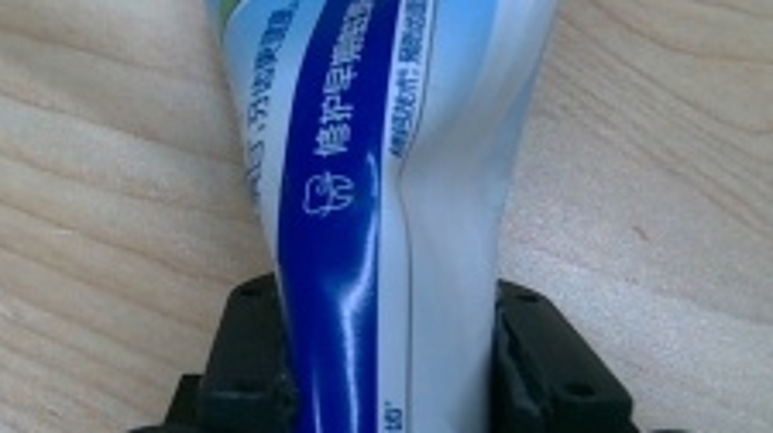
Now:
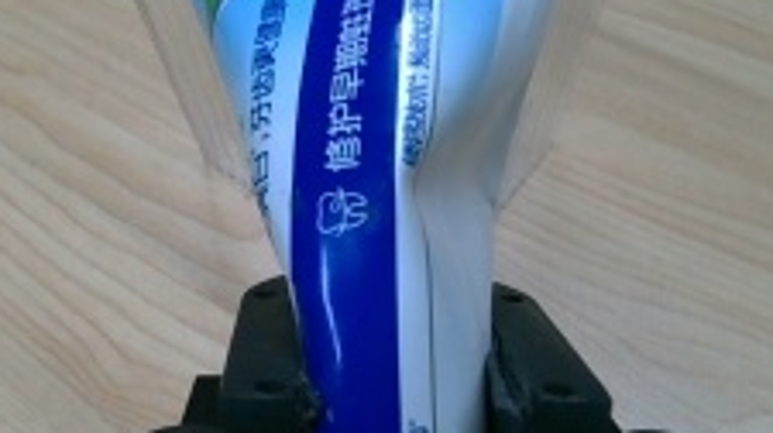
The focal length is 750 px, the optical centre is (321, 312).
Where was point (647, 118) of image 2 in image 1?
out of view
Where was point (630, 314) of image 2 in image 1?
out of view
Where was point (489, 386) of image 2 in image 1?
on the gripper
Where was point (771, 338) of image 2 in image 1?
out of view
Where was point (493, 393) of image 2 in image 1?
on the gripper
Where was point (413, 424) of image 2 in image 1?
moved
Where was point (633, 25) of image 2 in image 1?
out of view
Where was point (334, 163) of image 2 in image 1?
moved
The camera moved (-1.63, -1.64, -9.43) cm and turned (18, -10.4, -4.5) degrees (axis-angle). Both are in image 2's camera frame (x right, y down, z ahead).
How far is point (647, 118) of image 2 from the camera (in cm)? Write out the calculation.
Same point in image 1: out of view, so can't triangulate
Depth by eye ≈ 25.8 cm
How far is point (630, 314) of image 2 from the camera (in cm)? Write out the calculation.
Same point in image 1: out of view, so can't triangulate
Depth by eye ≈ 22.5 cm
